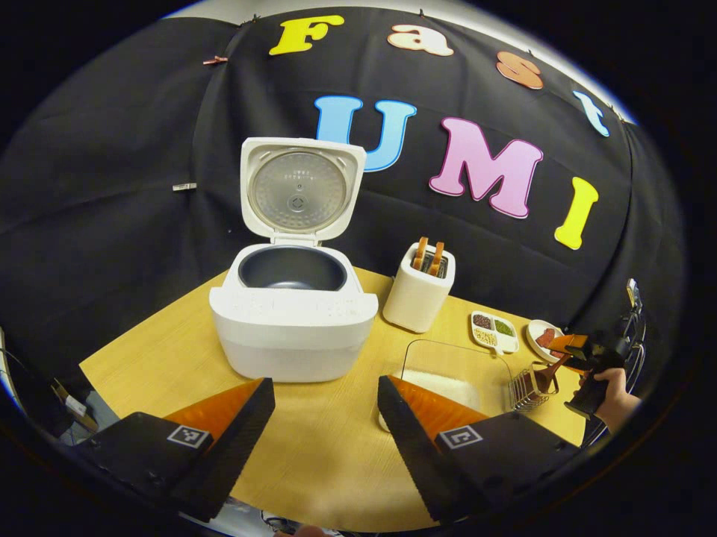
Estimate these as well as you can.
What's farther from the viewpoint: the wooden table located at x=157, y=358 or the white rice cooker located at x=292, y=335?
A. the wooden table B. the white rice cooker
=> A. the wooden table
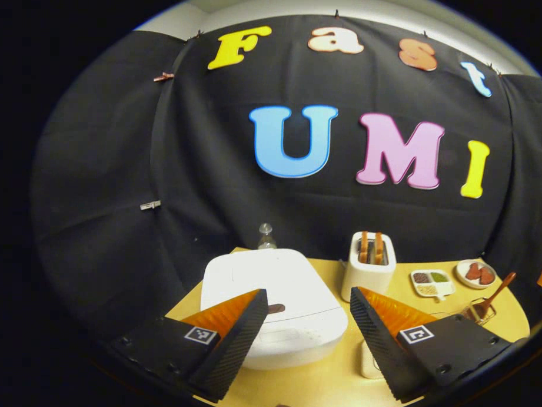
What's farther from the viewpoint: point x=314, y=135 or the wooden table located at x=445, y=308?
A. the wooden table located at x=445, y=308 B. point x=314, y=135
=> B. point x=314, y=135
